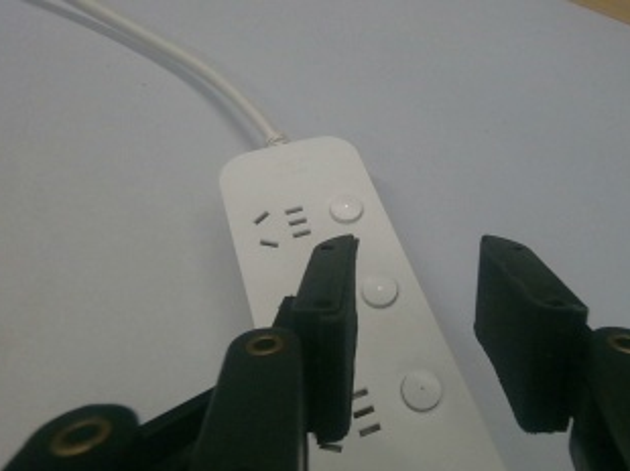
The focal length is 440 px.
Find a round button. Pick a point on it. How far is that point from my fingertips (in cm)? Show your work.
Where the fingertips would meet: pixel (404, 269), depth ≈ 11.2 cm
Round button: pixel (421, 386), depth ≈ 15.6 cm
Ahead = object depth - fingertip depth = 15.6 - 11.2 = 4.4 cm
Right of the fingertips ≈ 1.0 cm
Down from the fingertips ≈ 4.4 cm
Distance = √(ahead² + right² + down²) = √(4.4² + 1.0² + 4.4²) = 6.3 cm
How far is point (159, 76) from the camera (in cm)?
27.3
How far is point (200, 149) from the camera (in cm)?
24.7
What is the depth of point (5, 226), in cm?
21.2
